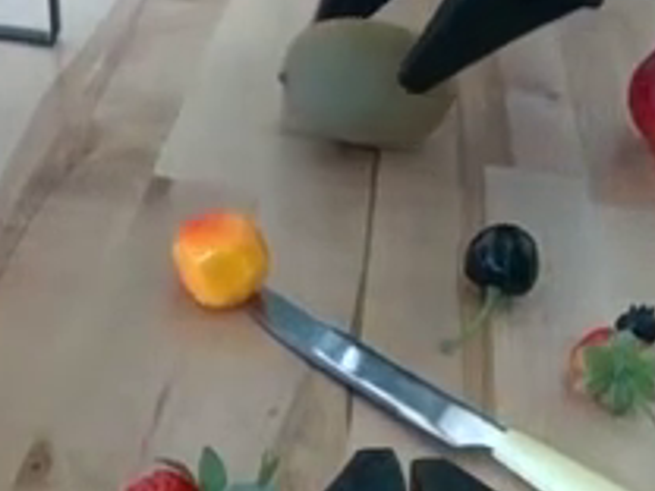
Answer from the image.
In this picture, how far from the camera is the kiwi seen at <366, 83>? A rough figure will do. 0.41 m
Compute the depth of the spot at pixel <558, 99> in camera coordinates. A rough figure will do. 0.50 m
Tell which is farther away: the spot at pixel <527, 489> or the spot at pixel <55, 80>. the spot at pixel <55, 80>
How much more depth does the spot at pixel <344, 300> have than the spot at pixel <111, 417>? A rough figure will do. 0.06 m
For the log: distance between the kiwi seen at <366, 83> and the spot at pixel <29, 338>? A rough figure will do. 0.17 m
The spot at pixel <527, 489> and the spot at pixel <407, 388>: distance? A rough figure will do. 0.05 m
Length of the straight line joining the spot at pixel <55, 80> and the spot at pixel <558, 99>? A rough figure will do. 0.23 m
